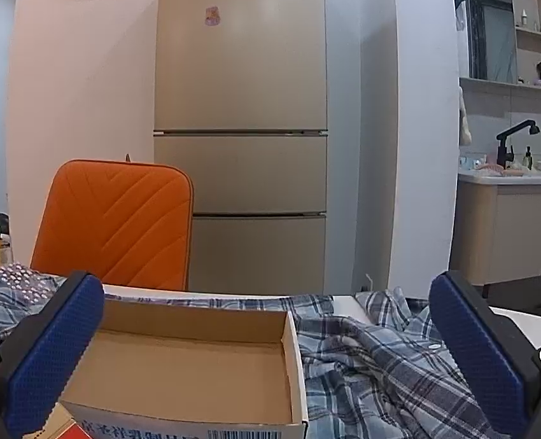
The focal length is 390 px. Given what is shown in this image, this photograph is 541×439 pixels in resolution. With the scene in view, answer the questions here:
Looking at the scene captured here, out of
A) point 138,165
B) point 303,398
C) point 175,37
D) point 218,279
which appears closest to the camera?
point 303,398

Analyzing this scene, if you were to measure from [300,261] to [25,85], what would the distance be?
1.509m

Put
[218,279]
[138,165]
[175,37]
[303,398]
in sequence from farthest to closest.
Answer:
1. [218,279]
2. [175,37]
3. [138,165]
4. [303,398]

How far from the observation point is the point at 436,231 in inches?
51.40

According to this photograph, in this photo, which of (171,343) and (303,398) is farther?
(171,343)

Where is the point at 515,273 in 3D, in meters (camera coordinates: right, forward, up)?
(1.003, 1.377, -0.258)

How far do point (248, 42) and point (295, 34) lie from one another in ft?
0.473

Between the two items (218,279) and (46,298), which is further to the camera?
(218,279)

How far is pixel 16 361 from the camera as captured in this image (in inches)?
2.61

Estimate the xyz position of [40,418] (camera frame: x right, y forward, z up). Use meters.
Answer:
(-0.050, 0.068, -0.047)

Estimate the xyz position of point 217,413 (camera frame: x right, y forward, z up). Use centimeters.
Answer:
(-4.3, 30.3, -16.8)

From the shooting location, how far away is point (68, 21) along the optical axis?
1.480 meters

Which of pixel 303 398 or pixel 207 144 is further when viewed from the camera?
pixel 207 144

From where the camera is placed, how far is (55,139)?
1594 millimetres

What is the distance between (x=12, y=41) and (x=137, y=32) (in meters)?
0.701

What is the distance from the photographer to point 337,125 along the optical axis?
1.653 m

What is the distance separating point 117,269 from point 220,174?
22.63 inches

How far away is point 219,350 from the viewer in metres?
0.403

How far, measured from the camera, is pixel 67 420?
0.200m

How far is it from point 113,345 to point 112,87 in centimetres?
146.7

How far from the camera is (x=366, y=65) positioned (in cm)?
151.0

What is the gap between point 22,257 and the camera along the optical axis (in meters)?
1.718

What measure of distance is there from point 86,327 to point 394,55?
1337 mm
